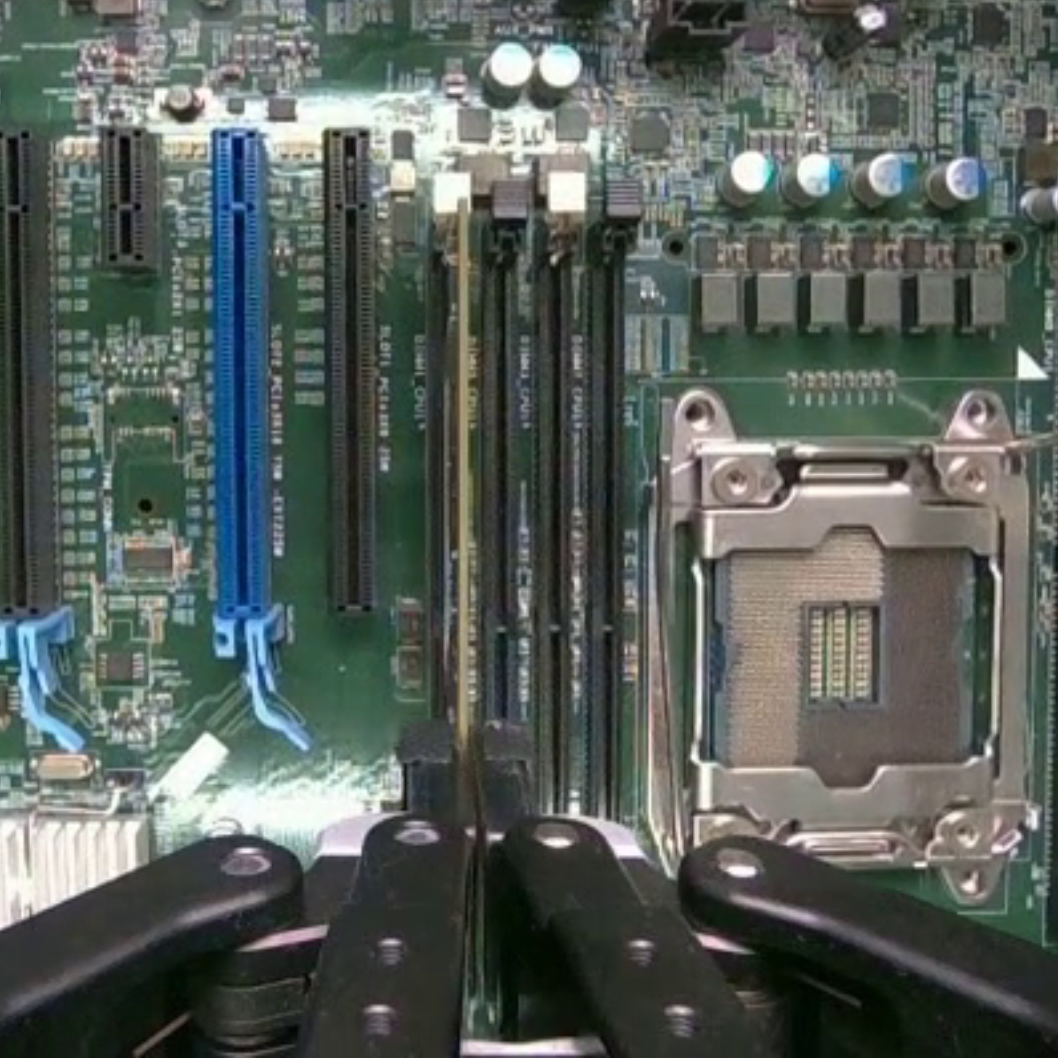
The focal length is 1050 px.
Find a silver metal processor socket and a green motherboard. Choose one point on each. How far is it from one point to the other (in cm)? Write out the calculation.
Silver metal processor socket: pixel (841, 644), depth ≈ 20.5 cm
Green motherboard: pixel (168, 458), depth ≈ 20.3 cm
Difference in the image plane ≈ 13.7 cm
Depth difference = 20.5 - 20.3 = 0.2 cm
Distance = √(difference in the image plane² + depth difference²) = √(13.7² + 0.2²) = 13.7 cm
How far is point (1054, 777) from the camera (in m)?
0.209
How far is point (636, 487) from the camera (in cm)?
20.5
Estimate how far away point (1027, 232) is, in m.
0.206
